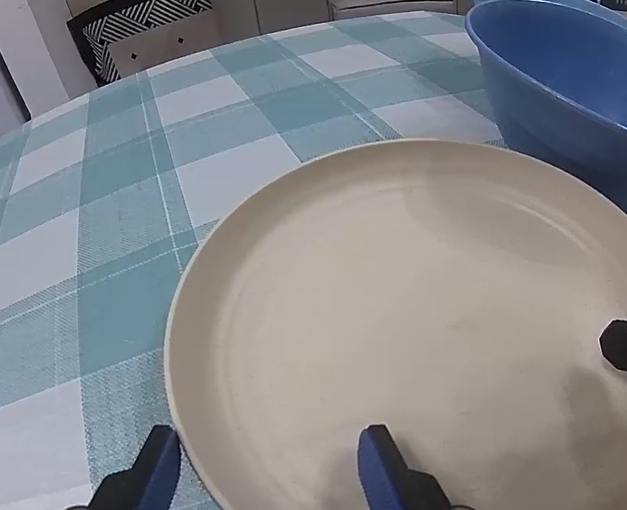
> In this picture, how far from the camera is the spot at [88, 464]?
143 millimetres
> If I'm looking through this camera, how far away is the spot at [228, 304]?
167 millimetres
> How far would I have to move to get from the spot at [31, 16] to the cream plate at [427, 349] in a straight line?
1249 millimetres
> what's the real distance the spot at [217, 162] to the spot at [394, 284]
167 millimetres
> Estimate the true distance between the spot at [88, 464] and the spot at [436, 200].
197 millimetres
> farther from camera: the cream plate at [427, 349] or the spot at [217, 162]?
the spot at [217, 162]
> In this picture, how far from the camera is the spot at [394, 284]?
176 millimetres
